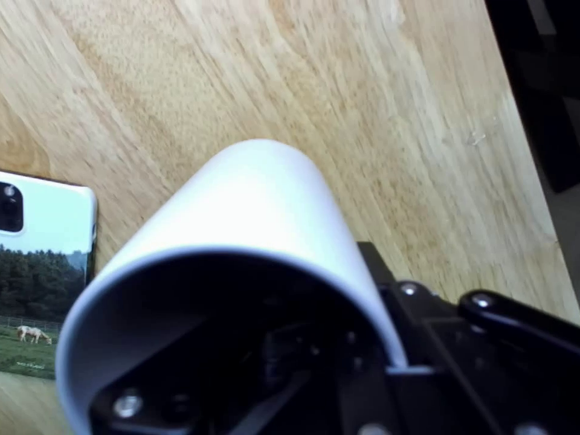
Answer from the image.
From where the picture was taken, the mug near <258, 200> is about 113 millimeters away.
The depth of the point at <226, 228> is 93 millimeters.
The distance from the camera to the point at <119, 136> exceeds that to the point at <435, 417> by 162 millimeters.
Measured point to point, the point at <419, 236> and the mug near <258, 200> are 186 millimeters apart.
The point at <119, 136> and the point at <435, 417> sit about 220 millimeters from each other.
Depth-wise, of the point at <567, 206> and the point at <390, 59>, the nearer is the point at <390, 59>.
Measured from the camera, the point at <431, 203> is 268 millimeters away.
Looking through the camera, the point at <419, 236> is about 276 millimeters away.
